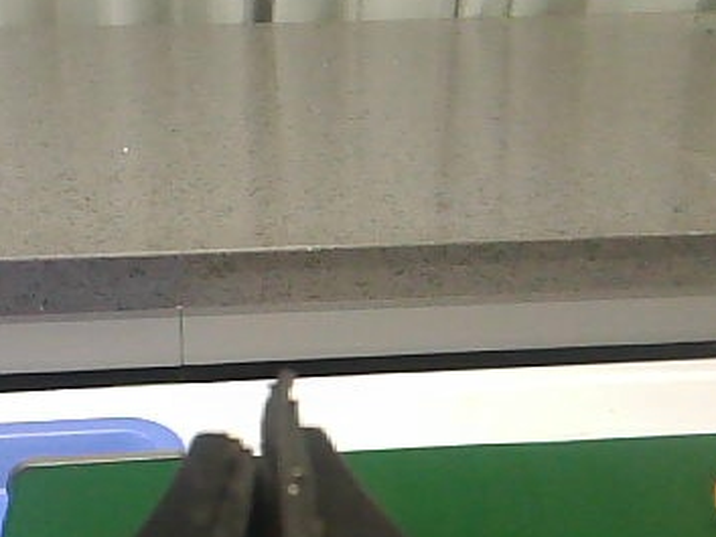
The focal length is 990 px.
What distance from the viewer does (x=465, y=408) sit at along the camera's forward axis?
0.626 meters

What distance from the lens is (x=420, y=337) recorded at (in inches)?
26.02

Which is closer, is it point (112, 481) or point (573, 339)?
point (112, 481)

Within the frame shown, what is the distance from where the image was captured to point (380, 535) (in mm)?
91

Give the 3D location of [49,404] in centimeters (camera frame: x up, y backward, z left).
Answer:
(-8.5, -60.9, 19.3)

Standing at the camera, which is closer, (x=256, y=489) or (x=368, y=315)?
(x=256, y=489)

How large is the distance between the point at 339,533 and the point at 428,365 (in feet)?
1.925

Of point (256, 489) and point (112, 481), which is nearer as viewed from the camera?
point (256, 489)

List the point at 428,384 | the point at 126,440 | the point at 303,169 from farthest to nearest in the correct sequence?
the point at 303,169, the point at 428,384, the point at 126,440

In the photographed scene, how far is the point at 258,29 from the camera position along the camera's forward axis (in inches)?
46.37

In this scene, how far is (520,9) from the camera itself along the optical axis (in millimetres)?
1284

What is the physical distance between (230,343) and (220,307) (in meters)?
0.030

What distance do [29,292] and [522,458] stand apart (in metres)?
0.312

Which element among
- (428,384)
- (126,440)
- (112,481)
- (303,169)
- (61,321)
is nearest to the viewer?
(112,481)

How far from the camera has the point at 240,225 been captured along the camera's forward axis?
643 millimetres

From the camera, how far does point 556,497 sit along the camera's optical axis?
1.457 feet

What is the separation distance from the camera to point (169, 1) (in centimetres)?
119.7

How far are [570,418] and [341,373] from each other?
0.147 meters

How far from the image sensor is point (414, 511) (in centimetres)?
43.1

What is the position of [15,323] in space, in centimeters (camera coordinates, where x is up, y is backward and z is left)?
(-3.4, -60.5, 21.4)

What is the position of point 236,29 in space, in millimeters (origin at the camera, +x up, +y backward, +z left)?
(285, -1176, 145)

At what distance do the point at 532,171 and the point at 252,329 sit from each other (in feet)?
0.808

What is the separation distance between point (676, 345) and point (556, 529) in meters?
0.301
